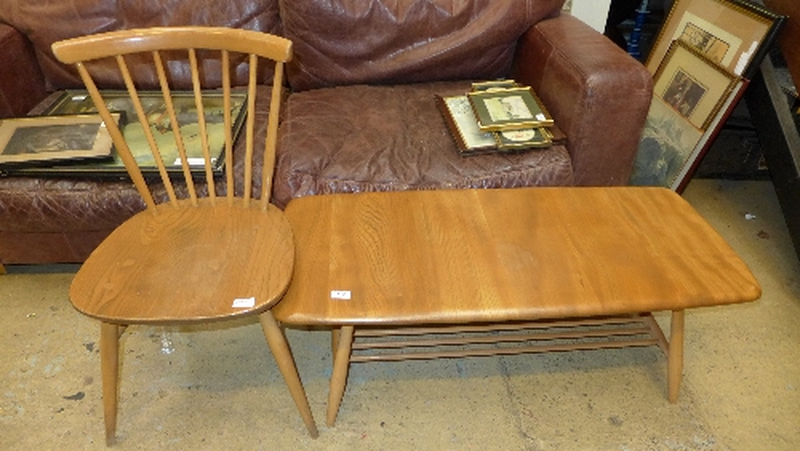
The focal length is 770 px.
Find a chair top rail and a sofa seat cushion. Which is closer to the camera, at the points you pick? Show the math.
Chair top rail: at (173, 42), depth ≈ 148.3 cm
Sofa seat cushion: at (392, 146), depth ≈ 178.2 cm
Compare the depths: 148.3 < 178.2
Answer: chair top rail
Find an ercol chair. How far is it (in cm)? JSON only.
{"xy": [191, 216], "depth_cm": 154.7}
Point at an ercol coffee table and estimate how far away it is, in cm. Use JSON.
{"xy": [504, 274], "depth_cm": 140.3}
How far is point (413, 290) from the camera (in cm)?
136.6
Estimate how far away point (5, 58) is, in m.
1.856
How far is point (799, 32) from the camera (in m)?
1.929
